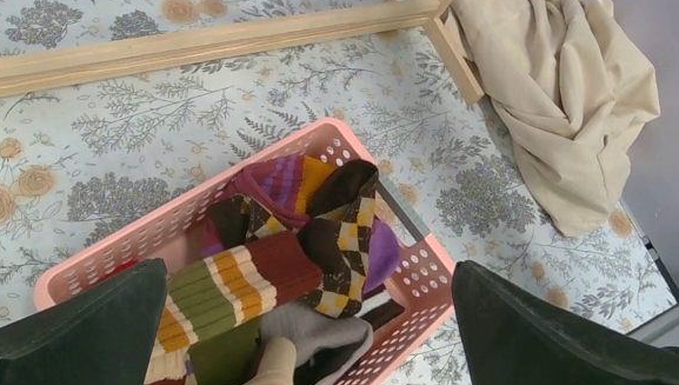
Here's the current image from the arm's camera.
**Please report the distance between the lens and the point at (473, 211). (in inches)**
23.8 in

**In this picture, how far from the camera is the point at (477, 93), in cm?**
65.7 cm

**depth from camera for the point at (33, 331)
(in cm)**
8.7 cm

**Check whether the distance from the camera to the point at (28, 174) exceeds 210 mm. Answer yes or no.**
yes

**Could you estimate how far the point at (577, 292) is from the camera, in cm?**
61.6 cm

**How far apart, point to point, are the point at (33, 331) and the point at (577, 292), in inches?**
25.1 in

